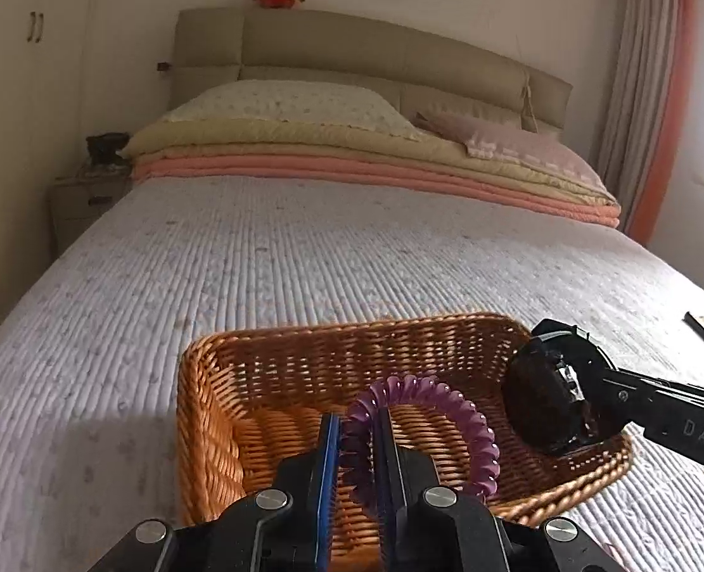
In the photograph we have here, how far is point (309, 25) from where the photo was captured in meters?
1.33

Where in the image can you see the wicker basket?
(211, 415)

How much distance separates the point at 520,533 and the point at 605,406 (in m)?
0.12

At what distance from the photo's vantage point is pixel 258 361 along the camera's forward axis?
0.27 m

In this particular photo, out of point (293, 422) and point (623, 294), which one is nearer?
point (293, 422)

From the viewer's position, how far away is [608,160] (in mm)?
1851

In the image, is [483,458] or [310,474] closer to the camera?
[310,474]

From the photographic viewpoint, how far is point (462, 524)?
0.202 ft

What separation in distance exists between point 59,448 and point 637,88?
8.448 feet

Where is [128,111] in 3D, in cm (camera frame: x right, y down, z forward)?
(-101.8, -83.1, 145.9)

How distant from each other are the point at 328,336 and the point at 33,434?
9.97 inches

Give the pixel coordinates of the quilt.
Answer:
(294,249)

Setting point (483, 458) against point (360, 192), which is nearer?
point (483, 458)

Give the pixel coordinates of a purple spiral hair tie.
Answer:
(451, 410)

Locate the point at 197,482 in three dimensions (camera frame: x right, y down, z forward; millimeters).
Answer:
(-73, 90, 155)

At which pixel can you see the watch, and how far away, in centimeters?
(548, 408), 15.6 centimeters

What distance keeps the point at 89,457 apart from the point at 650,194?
232.1cm

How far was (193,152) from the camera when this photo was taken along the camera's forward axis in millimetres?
935

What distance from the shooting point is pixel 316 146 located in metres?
1.02

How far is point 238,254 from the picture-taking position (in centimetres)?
53.3

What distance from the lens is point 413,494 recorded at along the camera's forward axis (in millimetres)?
75
